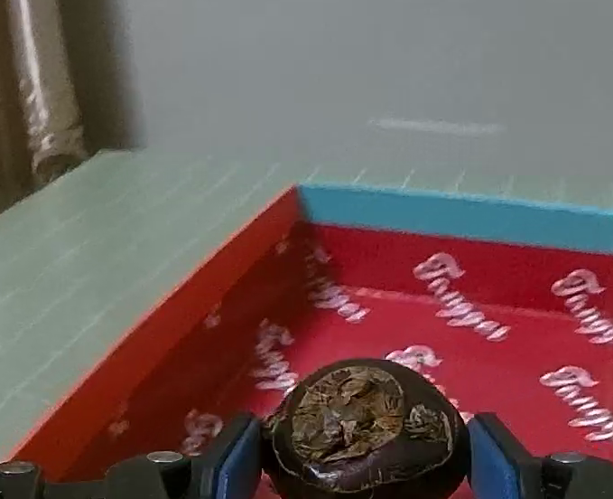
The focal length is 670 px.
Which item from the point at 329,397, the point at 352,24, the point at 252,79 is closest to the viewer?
the point at 329,397

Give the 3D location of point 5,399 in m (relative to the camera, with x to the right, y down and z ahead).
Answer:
(-0.146, 0.070, 0.298)

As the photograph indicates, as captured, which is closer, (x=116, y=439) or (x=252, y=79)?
(x=116, y=439)

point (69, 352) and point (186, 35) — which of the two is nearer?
point (69, 352)

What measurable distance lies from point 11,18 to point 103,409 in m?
0.550

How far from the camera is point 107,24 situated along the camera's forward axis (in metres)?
0.674

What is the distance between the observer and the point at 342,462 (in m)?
0.134

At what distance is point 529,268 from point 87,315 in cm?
23.8

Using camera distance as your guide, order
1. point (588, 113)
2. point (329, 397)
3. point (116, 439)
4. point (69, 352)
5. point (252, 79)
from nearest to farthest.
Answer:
point (329, 397), point (116, 439), point (69, 352), point (588, 113), point (252, 79)

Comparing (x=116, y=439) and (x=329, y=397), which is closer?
(x=329, y=397)

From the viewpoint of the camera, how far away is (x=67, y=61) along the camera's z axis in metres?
0.653

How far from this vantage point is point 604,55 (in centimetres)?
48.3

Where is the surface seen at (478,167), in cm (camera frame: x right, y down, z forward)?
(14.6, -7.1, 56.5)

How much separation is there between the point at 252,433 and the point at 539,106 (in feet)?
1.526

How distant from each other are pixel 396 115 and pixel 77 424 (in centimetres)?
44.5

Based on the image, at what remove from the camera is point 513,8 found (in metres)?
0.501

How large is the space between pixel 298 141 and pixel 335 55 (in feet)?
0.302

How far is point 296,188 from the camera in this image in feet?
1.137

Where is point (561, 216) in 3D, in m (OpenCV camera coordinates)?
(0.119, -0.016, 0.300)

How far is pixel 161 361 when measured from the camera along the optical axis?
0.805 feet

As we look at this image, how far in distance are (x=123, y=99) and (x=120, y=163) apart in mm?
118

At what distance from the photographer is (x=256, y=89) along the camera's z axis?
631mm

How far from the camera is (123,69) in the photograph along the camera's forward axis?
68.9cm
